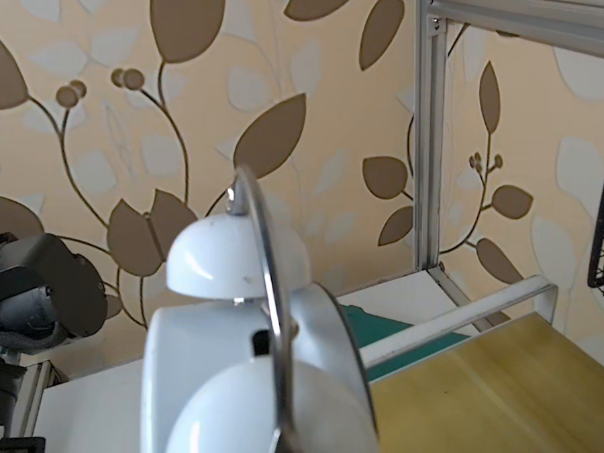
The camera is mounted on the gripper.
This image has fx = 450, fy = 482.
The white twin-bell clock at (213, 351) lies at roughly 9cm from the camera.
Seen from the camera, of the spot at pixel (499, 302) and the spot at pixel (254, 49) the further one is the spot at pixel (254, 49).
Measured from the camera, the closer of the spot at pixel (350, 135) and the spot at pixel (544, 231) is the spot at pixel (544, 231).
The spot at pixel (226, 75) appears at a camera distance of 67cm.
